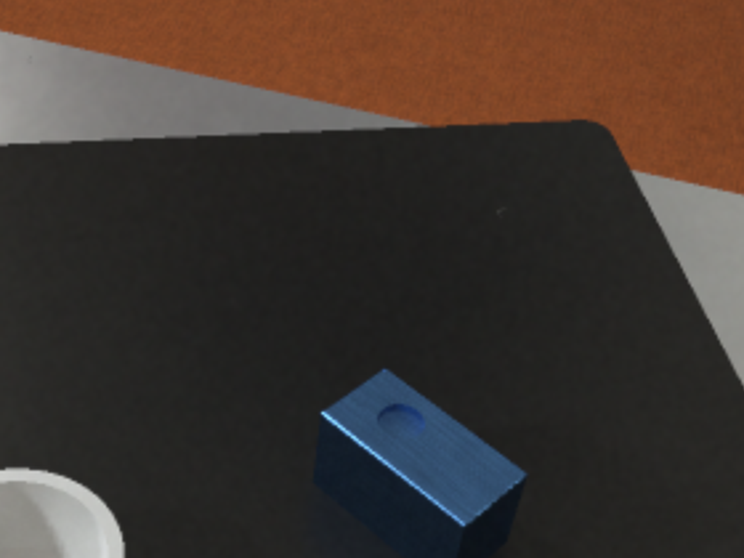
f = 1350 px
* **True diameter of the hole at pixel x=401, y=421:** 0.6 inches
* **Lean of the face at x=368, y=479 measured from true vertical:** 0°
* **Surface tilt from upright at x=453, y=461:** 90°
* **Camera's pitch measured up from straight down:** 48°
